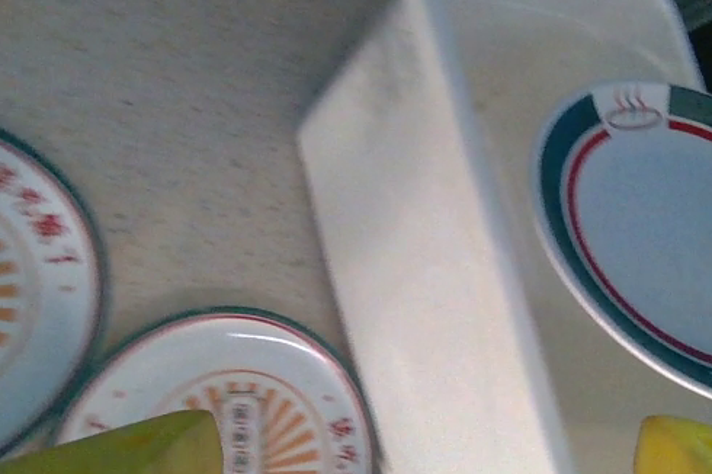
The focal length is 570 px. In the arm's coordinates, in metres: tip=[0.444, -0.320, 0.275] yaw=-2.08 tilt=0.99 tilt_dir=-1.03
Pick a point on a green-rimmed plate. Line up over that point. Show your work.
Green-rimmed plate: at (704, 237)
Where the gripper would land: (123, 435)
Gap right in the picture ≈ 0.210 m
Gap up in the picture ≈ 0.096 m
Picture right, in the arm's axes = (cos(yaw), sin(yaw)) = (cos(-2.08), sin(-2.08)) = (-0.487, -0.873)
Picture up, in the arm's axes = (-sin(yaw), cos(yaw)) = (0.873, -0.487)
Move = gap right × picture right + gap up × picture up = 0.210 × (-0.487, -0.873) + 0.096 × (0.873, -0.487) = (-0.018, -0.230) m
Target = tip + move = (0.444, -0.320) + (-0.018, -0.230) = (0.426, -0.550) m
Distance to move = √((-0.018)² + (-0.230)²) = 0.231 m
Already lined up (within 0.02 m)? 0.231 ≥ 0.02, so no
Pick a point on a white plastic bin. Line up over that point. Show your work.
White plastic bin: at (452, 215)
Where the gripper would land: (123, 435)
Gap right in the picture ≈ 0.099 m
Gap up in the picture ≈ 0.100 m
Picture right, in the arm's axes = (cos(yaw), sin(yaw)) = (cos(-2.08), sin(-2.08)) = (-0.487, -0.873)
Picture up, in the arm's axes = (-sin(yaw), cos(yaw)) = (0.873, -0.487)
Move = gap right × picture right + gap up × picture up = 0.099 × (-0.487, -0.873) + 0.100 × (0.873, -0.487) = (0.039, -0.135) m
Target = tip + move = (0.444, -0.320) + (0.039, -0.135) = (0.483, -0.455) m
Distance to move = √(0.039² + (-0.135)²) = 0.141 m
Already lined up (within 0.02 m)? 0.141 ≥ 0.02, so no
